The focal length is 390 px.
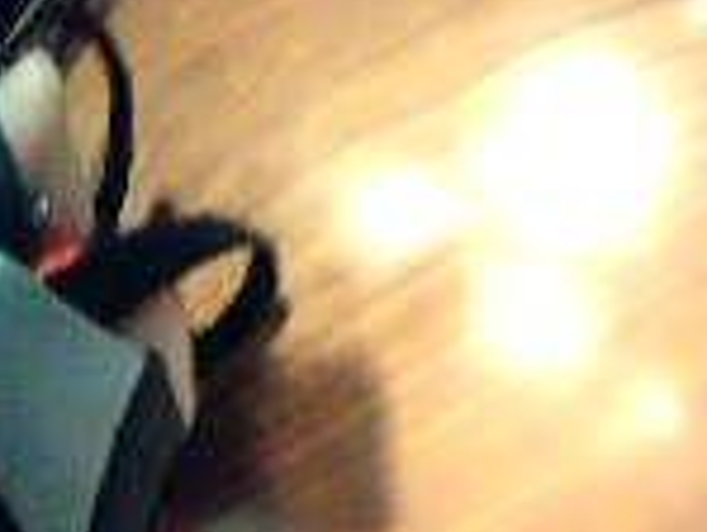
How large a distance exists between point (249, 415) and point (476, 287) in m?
0.053

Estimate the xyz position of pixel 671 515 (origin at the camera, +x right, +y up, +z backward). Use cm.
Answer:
(6.9, -6.1, -5.6)

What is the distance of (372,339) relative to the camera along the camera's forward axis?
0.240ft

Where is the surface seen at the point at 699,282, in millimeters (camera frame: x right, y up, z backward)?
(72, -2, -59)

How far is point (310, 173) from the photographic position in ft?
0.254

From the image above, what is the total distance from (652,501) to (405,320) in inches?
2.80

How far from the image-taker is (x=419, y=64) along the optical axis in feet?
0.246

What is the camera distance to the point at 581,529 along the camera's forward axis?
0.202 ft

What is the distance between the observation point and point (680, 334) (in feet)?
0.195

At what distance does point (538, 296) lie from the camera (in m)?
0.067

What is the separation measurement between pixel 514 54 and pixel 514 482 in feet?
0.297

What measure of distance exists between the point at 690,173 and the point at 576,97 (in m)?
0.032

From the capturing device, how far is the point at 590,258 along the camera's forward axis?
6.5cm

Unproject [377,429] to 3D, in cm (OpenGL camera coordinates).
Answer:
(0.3, -3.1, -7.2)

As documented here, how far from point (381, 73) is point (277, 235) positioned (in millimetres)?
38

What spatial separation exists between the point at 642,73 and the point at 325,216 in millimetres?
77

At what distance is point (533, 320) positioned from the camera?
0.219 feet

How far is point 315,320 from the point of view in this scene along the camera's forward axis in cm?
7.5
